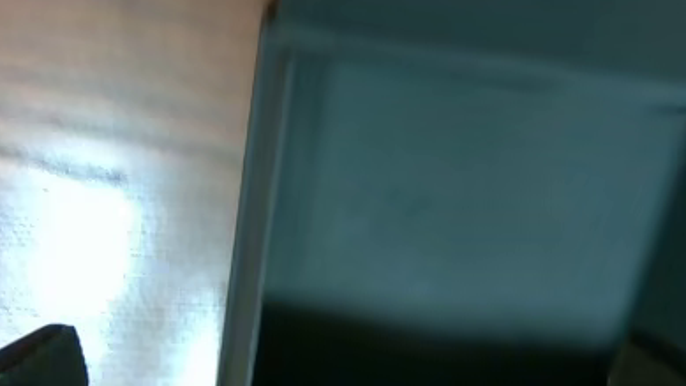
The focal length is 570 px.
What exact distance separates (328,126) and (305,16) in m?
0.095

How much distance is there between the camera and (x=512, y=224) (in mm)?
263

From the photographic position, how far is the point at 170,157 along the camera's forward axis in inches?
8.90

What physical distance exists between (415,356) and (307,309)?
6.1 centimetres

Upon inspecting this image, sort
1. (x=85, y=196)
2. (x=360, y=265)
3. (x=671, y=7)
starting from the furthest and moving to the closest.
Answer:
1. (x=360, y=265)
2. (x=85, y=196)
3. (x=671, y=7)

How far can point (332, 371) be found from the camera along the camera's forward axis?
0.911ft

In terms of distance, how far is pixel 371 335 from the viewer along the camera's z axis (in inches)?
10.77

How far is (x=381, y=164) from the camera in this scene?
0.793ft

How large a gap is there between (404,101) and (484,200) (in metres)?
0.060

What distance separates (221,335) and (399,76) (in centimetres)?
13.9

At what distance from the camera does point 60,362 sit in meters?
0.090

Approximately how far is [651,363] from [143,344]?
22.1 cm

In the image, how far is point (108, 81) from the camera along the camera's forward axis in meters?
0.211

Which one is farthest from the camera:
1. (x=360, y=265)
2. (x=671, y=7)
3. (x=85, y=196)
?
(x=360, y=265)

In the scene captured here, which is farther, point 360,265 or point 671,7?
point 360,265

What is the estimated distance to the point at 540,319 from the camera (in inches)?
11.30

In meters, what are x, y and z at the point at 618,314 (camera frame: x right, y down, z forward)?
(0.140, 0.062, 0.294)

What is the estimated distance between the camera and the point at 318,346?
27.1 cm

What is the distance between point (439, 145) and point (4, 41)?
17.1 centimetres

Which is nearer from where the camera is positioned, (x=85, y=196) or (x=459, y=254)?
(x=85, y=196)

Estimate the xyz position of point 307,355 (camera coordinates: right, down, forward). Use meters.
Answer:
(-0.016, 0.075, 0.272)

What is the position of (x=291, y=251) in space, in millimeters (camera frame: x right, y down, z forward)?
(-22, 25, 251)

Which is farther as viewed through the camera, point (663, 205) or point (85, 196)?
point (663, 205)
